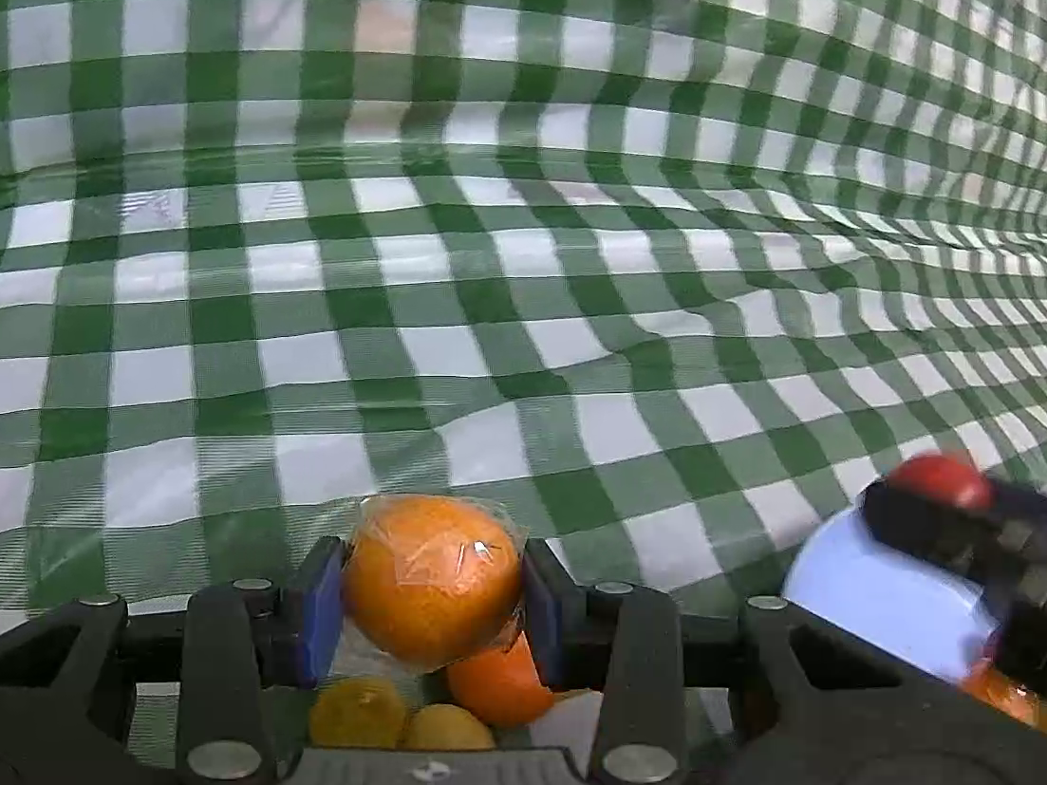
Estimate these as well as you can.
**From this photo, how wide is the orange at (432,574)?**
3.4 cm

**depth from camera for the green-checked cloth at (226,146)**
35.0 cm

